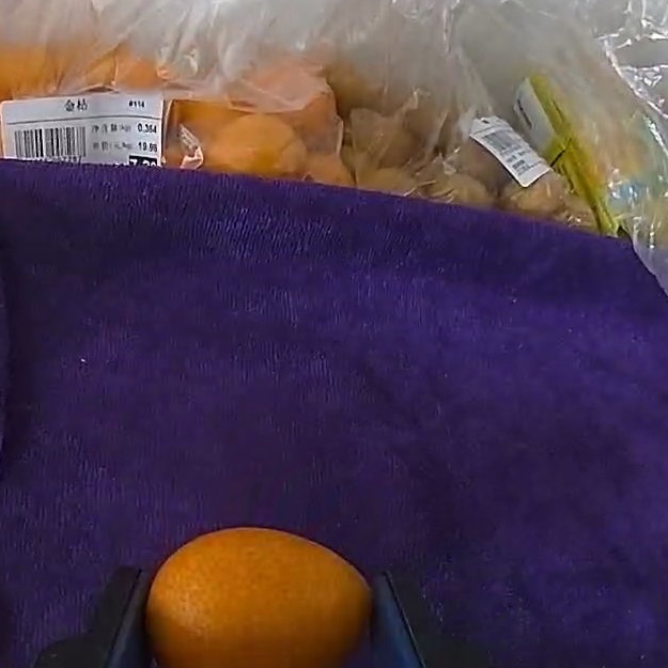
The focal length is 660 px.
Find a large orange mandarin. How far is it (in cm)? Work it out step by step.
Position in the image: (258, 614)
Edge pixels: (148, 598), (359, 640)
Apparent size = √((359 - 148)² + (640 - 598)²) = 215 px
Actual size ≈ 3.6 cm
Depth = focal length · actual size / apparent size = 660 · 3.6 / 215 = 11.1 cm
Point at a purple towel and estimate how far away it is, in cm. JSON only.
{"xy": [483, 402], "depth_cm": 20.4}
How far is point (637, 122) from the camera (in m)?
0.174
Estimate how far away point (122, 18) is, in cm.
15.5
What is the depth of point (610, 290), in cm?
22.8
